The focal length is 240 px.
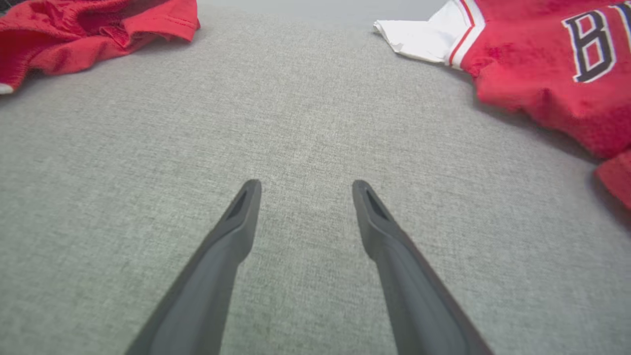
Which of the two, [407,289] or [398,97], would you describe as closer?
[407,289]

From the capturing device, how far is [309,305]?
0.340 ft

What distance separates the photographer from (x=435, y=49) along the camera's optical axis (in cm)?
24.6

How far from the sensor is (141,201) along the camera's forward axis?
0.409 ft

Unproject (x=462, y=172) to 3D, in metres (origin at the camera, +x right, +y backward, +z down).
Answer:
(0.094, -0.152, 0.001)

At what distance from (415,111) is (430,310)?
0.537 ft

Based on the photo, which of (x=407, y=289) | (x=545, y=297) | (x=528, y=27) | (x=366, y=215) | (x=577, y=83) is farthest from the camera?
(x=528, y=27)

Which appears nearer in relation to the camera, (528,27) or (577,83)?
(577,83)

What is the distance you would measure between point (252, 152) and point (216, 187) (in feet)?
0.101

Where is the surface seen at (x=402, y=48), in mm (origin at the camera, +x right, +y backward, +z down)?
(95, -259, -133)

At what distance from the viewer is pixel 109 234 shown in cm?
11.4

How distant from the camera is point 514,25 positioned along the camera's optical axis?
200 mm

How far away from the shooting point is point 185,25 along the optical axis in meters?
0.225

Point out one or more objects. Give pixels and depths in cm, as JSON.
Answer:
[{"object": "red garment", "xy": [89, 30], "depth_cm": 20.2}]

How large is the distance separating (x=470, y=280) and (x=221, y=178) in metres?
0.138

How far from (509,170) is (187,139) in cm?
21.2

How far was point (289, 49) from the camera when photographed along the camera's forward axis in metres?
0.246

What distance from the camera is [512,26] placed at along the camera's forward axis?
0.202m
